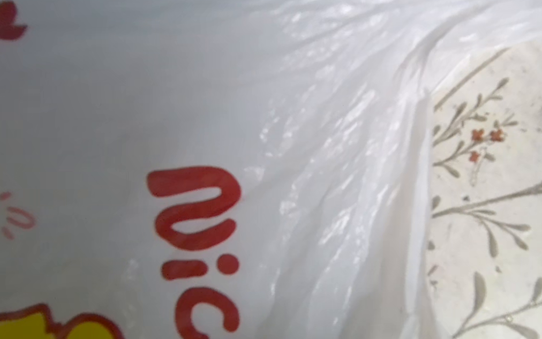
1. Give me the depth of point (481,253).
10.0 centimeters
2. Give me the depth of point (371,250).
10.0 centimeters
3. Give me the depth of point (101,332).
10.6 centimeters
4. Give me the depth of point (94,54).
12.6 centimeters
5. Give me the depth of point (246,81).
11.6 centimeters
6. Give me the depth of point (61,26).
13.0 centimeters
